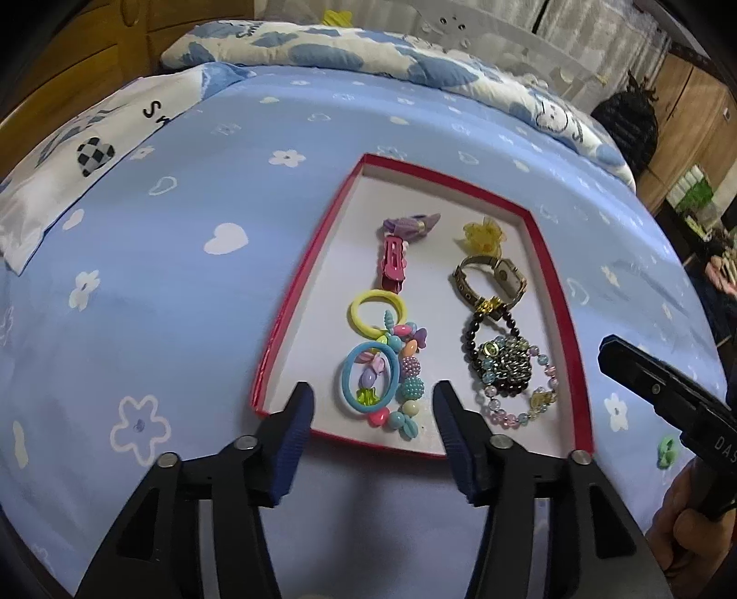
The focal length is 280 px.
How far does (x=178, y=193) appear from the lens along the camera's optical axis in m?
0.223

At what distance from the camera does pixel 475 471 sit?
0.068 meters

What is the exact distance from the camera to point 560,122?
0.694m

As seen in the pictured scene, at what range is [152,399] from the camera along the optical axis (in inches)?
4.86

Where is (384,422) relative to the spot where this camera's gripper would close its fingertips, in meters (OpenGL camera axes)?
(0.006, -0.023, -0.018)

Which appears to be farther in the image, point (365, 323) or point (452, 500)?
point (365, 323)

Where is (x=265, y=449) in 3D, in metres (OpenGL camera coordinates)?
(-0.032, -0.040, -0.075)

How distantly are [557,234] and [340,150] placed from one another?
0.312 meters

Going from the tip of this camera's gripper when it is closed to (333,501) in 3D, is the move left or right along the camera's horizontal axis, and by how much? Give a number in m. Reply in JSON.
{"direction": "left", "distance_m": 0.020}

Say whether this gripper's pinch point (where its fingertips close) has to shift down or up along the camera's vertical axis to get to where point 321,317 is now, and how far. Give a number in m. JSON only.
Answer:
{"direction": "up", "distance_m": 0.034}

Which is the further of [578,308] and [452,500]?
[578,308]

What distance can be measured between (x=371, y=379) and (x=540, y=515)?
0.146 m

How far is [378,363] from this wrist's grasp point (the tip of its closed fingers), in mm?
34

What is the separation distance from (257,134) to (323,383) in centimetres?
35.0

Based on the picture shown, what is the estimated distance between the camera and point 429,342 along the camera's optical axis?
0.188 meters

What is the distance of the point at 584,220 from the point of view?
38.9 cm

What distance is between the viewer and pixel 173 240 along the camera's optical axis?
7.50 inches

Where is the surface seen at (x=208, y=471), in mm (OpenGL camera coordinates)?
(-48, -46, -65)

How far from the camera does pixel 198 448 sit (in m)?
0.118

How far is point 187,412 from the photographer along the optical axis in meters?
0.127

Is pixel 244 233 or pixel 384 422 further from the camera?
pixel 244 233

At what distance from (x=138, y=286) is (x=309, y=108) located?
404 millimetres

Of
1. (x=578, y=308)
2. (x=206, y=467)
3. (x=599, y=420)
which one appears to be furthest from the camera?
(x=578, y=308)

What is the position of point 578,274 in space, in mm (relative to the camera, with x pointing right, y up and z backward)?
(260, 52, -290)

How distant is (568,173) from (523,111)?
38.1 cm

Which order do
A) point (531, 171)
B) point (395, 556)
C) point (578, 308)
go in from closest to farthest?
point (395, 556), point (578, 308), point (531, 171)

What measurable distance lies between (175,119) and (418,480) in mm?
610
